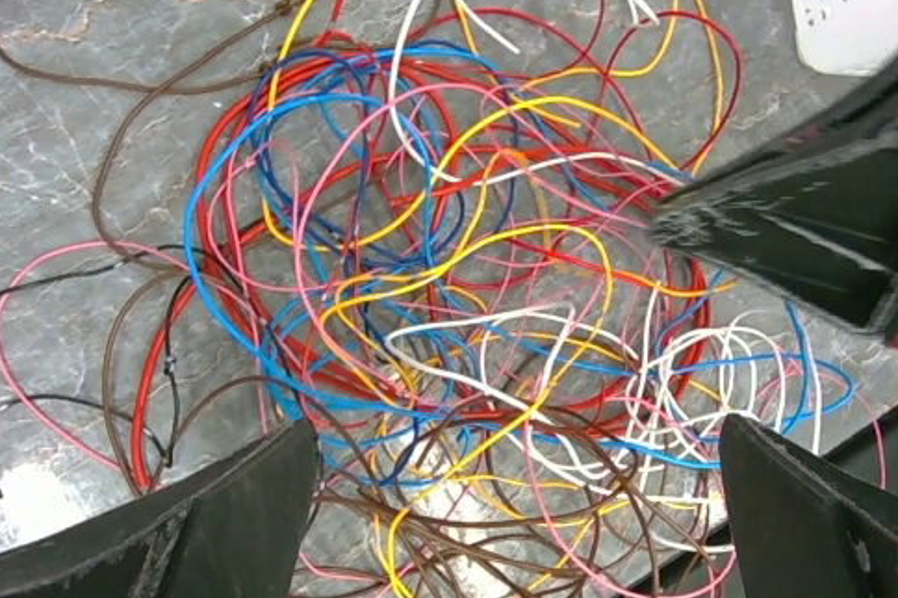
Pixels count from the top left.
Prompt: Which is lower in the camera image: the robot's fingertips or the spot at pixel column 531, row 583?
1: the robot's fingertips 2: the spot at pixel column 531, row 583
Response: 2: the spot at pixel column 531, row 583

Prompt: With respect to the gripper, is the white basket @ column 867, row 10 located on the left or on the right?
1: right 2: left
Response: 1: right

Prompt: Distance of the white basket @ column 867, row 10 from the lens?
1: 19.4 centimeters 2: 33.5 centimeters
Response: 2: 33.5 centimeters

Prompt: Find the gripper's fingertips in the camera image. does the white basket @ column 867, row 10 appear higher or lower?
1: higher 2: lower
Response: 1: higher

